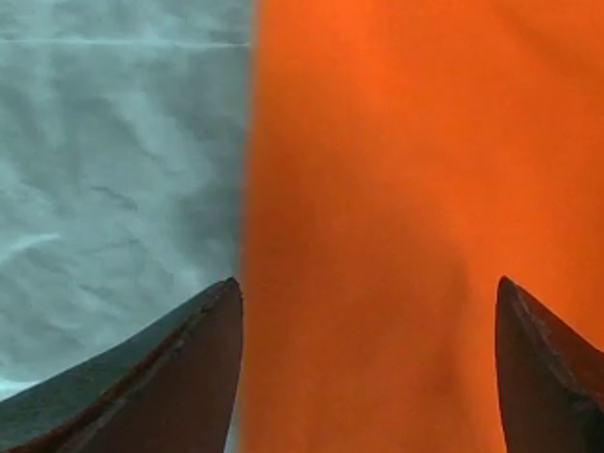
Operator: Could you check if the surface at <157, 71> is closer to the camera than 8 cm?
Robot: nope
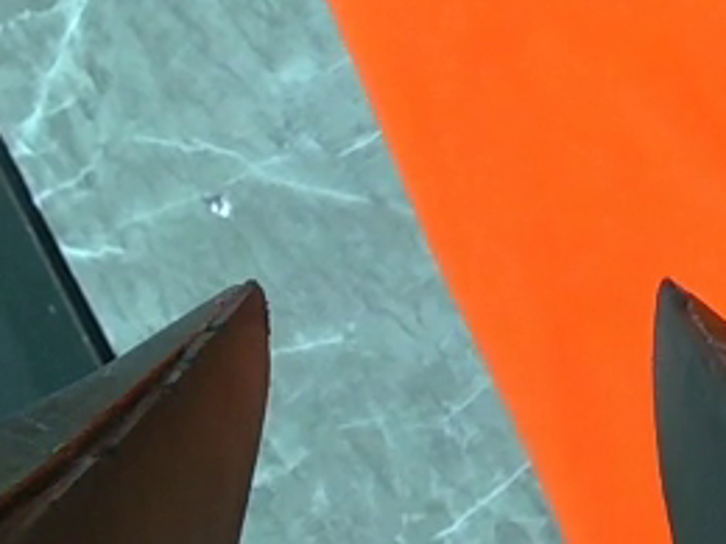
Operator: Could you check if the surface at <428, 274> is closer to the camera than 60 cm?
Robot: yep
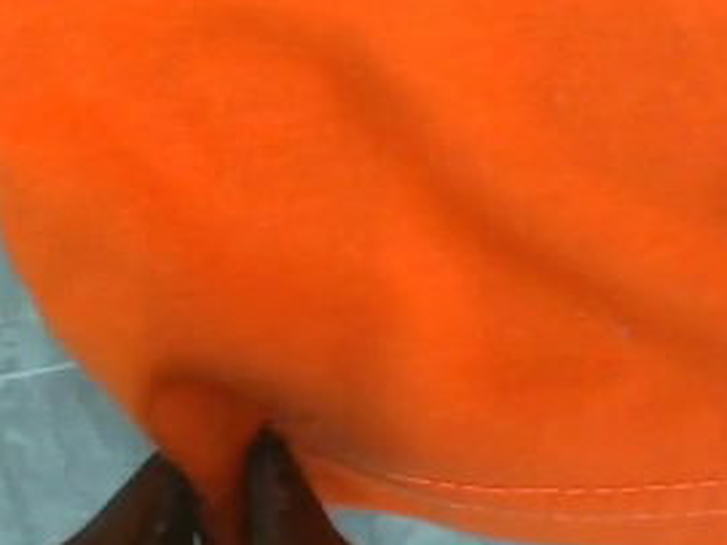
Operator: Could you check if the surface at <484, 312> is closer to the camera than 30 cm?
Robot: yep
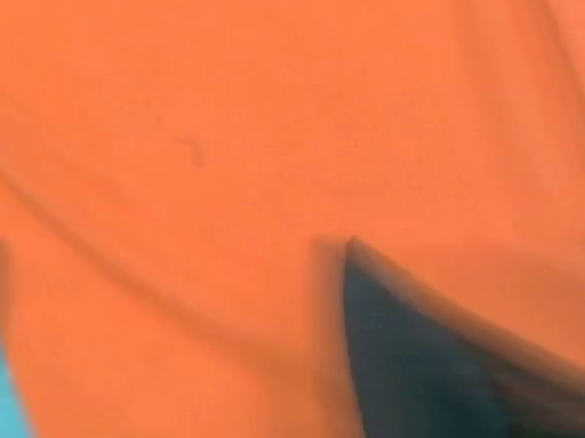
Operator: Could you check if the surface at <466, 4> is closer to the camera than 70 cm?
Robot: yep
